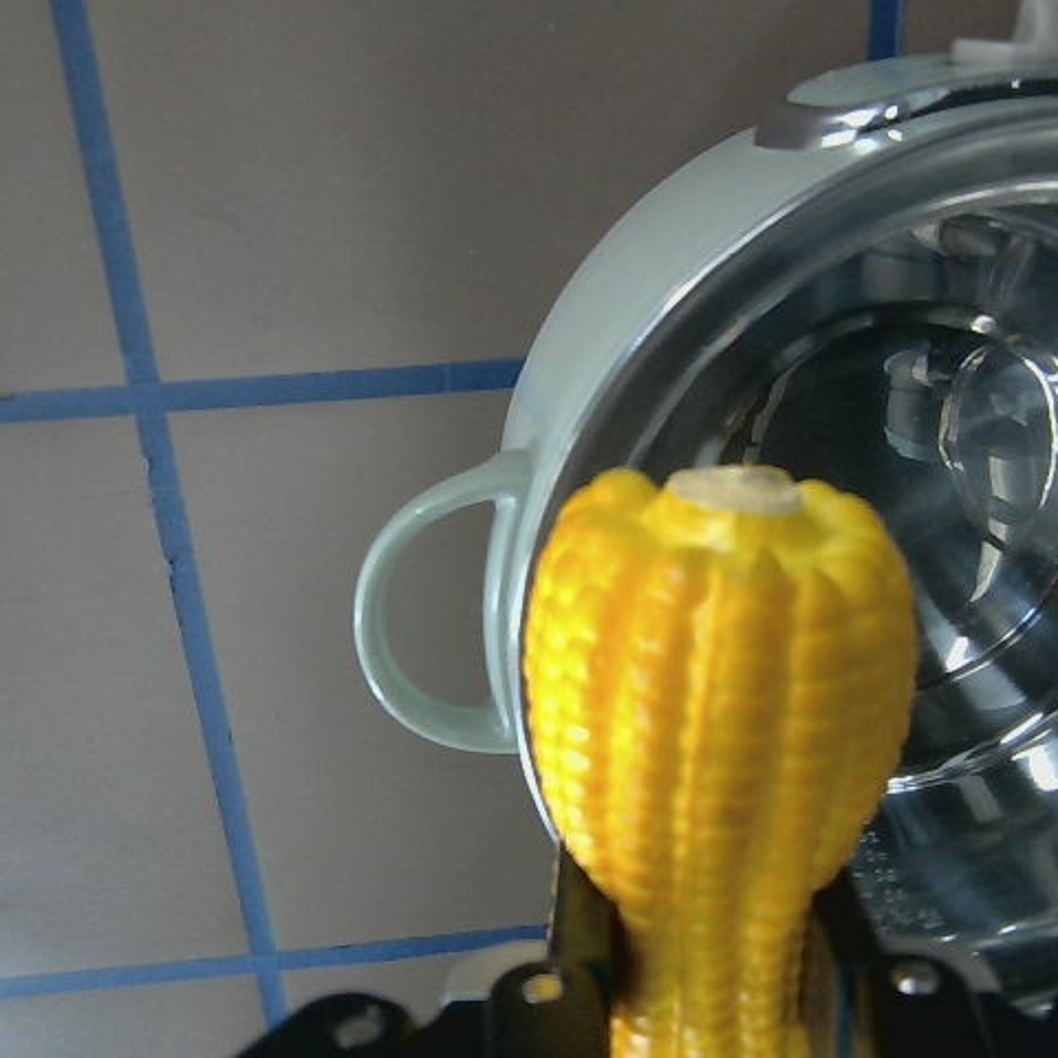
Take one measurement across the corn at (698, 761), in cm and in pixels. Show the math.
True span ≈ 4.7 cm
Edges: (534, 761), (898, 761)
Apparent span = 898 − 534 = 364 px
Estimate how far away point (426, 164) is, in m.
0.311
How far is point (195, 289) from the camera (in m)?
0.319
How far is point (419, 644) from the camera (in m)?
0.369
